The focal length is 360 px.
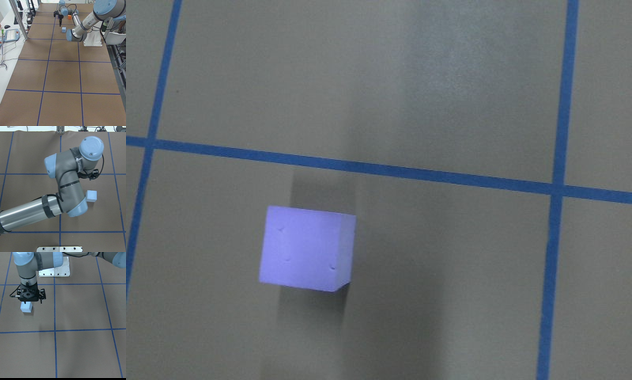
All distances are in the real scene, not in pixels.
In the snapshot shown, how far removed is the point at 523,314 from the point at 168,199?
357 millimetres

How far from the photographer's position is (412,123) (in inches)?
13.58

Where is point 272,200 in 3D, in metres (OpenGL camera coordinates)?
(-0.104, -0.012, -0.355)

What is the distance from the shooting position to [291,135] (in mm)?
360

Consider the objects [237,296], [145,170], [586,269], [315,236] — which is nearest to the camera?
[315,236]

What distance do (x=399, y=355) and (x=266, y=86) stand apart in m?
0.287

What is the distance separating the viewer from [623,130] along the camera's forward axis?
0.320 m

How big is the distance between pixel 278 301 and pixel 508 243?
0.219 m

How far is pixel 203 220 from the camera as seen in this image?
36.3cm

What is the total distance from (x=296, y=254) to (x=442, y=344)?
152mm

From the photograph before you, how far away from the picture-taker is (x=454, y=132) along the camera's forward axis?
1.112 ft

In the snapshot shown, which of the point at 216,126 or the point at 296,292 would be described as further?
the point at 216,126

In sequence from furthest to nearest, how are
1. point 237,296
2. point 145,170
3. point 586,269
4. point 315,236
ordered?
point 145,170 > point 237,296 > point 586,269 > point 315,236

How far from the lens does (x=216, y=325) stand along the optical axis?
35.0cm

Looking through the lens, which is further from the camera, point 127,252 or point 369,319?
point 127,252

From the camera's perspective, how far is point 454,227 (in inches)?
13.01

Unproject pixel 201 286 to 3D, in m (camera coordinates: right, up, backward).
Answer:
(-0.174, -0.096, -0.356)

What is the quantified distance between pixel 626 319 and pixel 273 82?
0.387 metres

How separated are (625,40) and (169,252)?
0.477 metres

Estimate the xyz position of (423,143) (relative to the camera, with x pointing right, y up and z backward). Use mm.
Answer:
(42, 43, -342)

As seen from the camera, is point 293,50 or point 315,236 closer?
point 315,236

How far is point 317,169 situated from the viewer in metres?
0.353

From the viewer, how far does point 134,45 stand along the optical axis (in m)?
0.393
